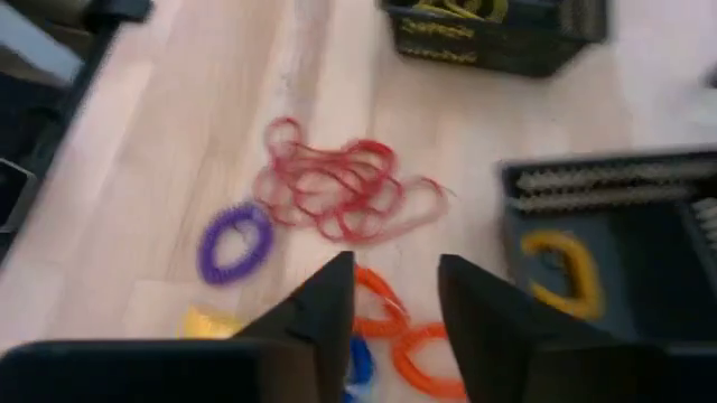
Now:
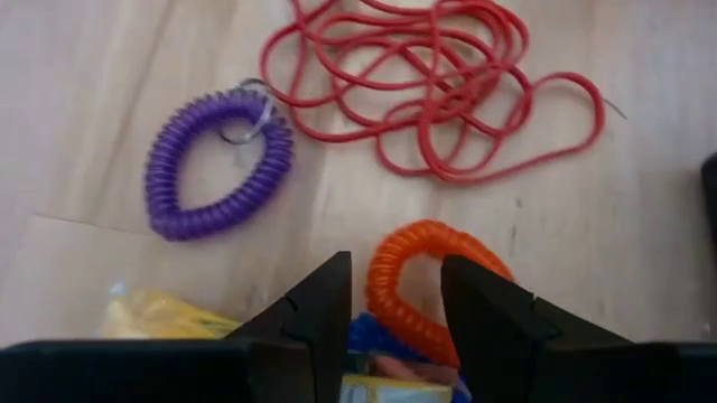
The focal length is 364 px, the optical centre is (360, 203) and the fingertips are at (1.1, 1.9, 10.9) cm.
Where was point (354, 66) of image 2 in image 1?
[304, 184]
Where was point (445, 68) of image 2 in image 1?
[353, 181]
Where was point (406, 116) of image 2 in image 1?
[333, 209]
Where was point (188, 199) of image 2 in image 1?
[218, 262]
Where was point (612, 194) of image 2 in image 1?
[451, 239]
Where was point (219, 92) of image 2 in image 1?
[232, 206]
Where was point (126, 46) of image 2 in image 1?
[179, 186]
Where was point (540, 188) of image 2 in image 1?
[411, 240]
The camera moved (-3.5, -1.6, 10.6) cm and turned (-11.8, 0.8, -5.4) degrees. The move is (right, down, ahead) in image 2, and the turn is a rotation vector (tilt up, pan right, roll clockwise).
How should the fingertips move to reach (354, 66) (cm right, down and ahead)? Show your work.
Match in image 1: (304, 184)
Lens distortion: small
With the camera's turn undone = (304, 184) rotated by (11.8, -0.8, 5.4) degrees = (302, 101)
Disparity in x = 302 - 354 = -52 px
Pixels from centre = 302 - 360 = -58 px
Depth = (focal length × move right - pixels from centre × move ahead) / disparity = (364 × (-3.5) - (-58) × 10.6) / (-52) = (-1274 - (-614.8)) / (-52) = -659.2 / (-52) = 12.7 cm
Right of the camera = (x - centre x) × depth / focal length = (354 - 360) × 12.7 / 364 = -0.2 cm
Down from the camera = (y - centre y) × depth / focal length = (66 - 203) × 12.7 / 364 = -4.8 cm
Offset = (right, down, depth) - fingertips = (-0.2, -4.8, 12.7) - (1.1, 1.9, 10.9) = (-1.3, -6.7, 1.8) cm
Would the fingertips close on that exact spot? no
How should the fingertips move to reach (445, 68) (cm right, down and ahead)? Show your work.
Match in image 1: (353, 181)
Lens distortion: small
With the camera's turn undone = (353, 181) rotated by (11.8, -0.8, 5.4) degrees = (353, 103)
Disparity in x = 353 - 445 = -92 px
Pixels from centre = 353 - 360 = -7 px
Depth = (focal length × move right - pixels from centre × move ahead) / disparity = (364 × (-3.5) - (-7) × 10.6) / (-92) = (-1274 - (-74.2)) / (-92) = -1199.8 / (-92) = 13.0 cm
Right of the camera = (x - centre x) × depth / focal length = (445 - 360) × 13.0 / 364 = 3.0 cm
Down from the camera = (y - centre y) × depth / focal length = (68 - 203) × 13.0 / 364 = -4.8 cm
Offset = (right, down, depth) - fingertips = (3.0, -4.8, 13.0) - (1.1, 1.9, 10.9) = (1.9, -6.7, 2.1) cm
Would the fingertips close on that exact spot? no
